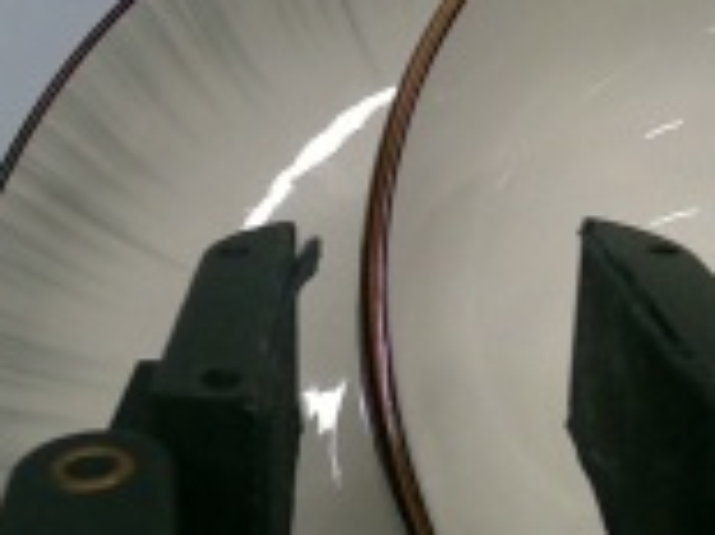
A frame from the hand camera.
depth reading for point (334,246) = 16 centimetres
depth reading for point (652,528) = 8 centimetres
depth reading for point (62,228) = 14 centimetres
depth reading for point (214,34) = 15 centimetres
